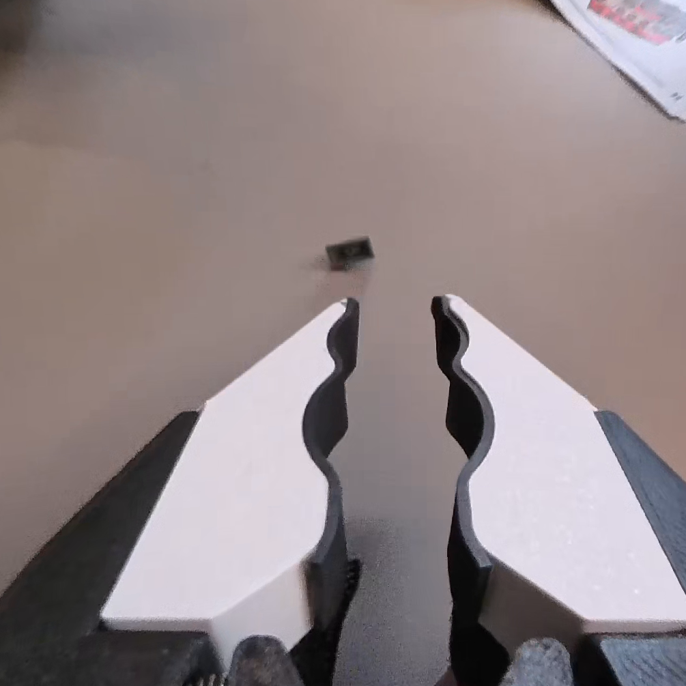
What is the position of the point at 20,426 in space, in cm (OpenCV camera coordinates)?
(-10.7, 2.9, 19.9)

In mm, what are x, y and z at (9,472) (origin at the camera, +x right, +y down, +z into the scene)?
(-107, 43, 194)

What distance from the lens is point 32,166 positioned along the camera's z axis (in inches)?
9.53

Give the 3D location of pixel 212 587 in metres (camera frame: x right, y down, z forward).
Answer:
(-0.015, 0.030, 0.068)

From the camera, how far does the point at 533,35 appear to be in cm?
21.4

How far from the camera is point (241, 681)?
58mm

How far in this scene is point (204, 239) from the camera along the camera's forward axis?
0.694 feet

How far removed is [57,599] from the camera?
6.8 centimetres

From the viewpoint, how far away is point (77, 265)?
0.22 metres

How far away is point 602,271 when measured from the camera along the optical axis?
174 millimetres

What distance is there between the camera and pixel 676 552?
6.7cm

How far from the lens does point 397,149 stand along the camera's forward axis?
20.9 centimetres
